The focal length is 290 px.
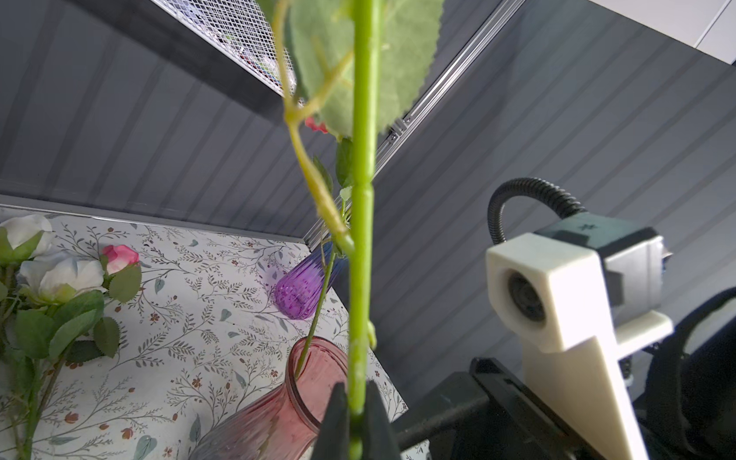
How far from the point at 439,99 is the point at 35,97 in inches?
32.43

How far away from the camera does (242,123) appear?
1.872ft

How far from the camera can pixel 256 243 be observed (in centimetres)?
75.4

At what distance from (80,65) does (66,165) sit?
0.511 ft

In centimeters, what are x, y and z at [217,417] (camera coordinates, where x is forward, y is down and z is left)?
(40.3, 24.6, 21.1)

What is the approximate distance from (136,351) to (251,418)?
8.20 inches

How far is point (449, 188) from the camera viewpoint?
2.687 ft

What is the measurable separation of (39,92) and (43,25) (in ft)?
0.269

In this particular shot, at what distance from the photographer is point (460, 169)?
81.0cm

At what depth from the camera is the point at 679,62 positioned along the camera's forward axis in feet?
2.059

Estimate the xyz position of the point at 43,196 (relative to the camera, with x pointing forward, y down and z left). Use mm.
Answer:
(446, -50, 522)

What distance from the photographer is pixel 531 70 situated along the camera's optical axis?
753 millimetres

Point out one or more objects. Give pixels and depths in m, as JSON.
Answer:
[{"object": "pink vase", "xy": [268, 432], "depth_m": 0.285}]

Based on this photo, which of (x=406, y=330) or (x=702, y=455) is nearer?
(x=702, y=455)

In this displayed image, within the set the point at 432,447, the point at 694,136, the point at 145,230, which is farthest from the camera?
the point at 694,136

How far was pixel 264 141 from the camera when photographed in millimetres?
634

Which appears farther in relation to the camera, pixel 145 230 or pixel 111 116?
pixel 145 230

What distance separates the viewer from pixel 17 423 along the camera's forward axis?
265 millimetres
